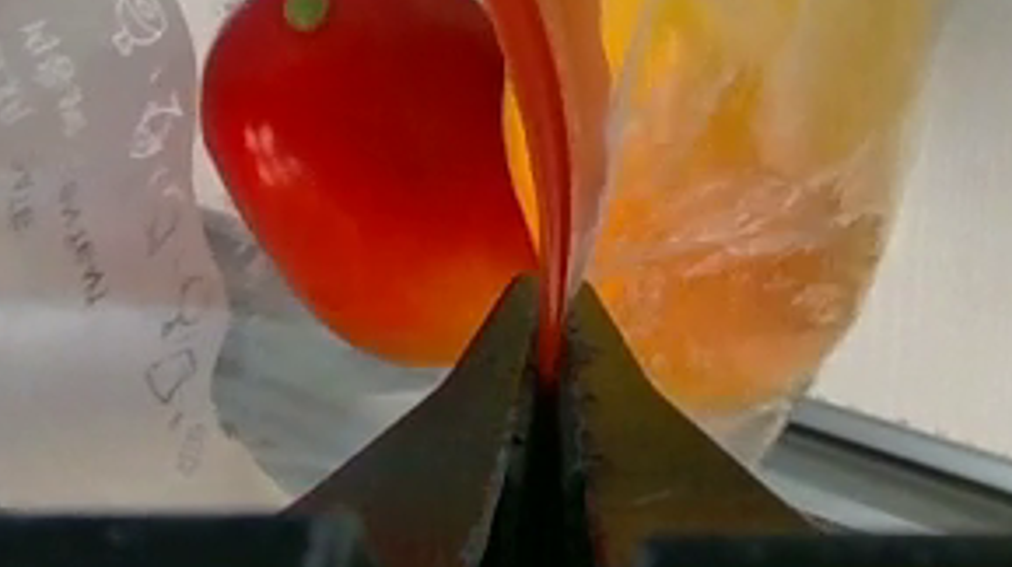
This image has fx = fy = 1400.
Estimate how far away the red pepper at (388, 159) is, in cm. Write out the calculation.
Actual size ≈ 4.2 cm
Edges: (225, 185), (502, 141)
Apparent size = √((502 - 225)² + (185 - 141)²) = 280 px
Depth = focal length · actual size / apparent size = 1400 · 4.2 / 280 = 21.0 cm
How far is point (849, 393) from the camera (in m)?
0.398
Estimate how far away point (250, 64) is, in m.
0.210
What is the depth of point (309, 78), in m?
0.211
